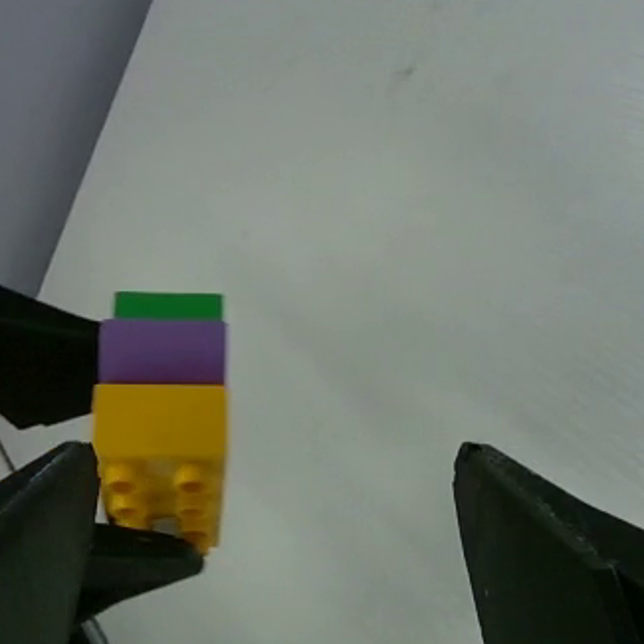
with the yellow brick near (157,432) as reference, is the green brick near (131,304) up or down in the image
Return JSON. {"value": "up"}
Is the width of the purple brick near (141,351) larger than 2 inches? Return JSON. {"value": false}
